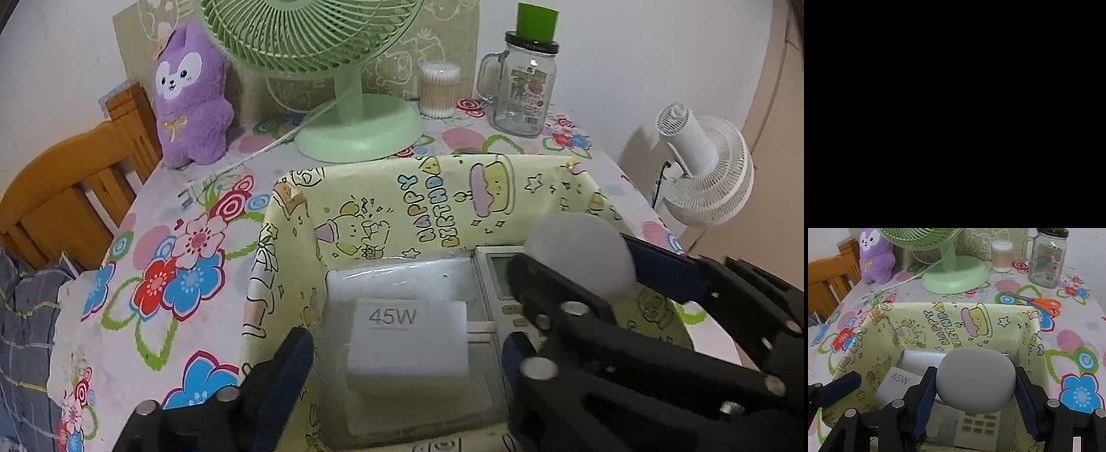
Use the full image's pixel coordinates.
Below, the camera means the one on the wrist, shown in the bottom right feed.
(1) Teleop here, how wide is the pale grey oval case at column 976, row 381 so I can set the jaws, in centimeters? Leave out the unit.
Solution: 5.3
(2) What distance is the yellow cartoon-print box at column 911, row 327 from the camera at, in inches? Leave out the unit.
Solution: 8.0
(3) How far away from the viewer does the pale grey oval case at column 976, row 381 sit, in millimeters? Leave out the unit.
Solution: 103
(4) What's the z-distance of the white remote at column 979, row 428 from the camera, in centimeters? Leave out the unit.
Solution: 15.1
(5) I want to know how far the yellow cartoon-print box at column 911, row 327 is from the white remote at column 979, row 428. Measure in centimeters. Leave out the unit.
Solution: 14.5
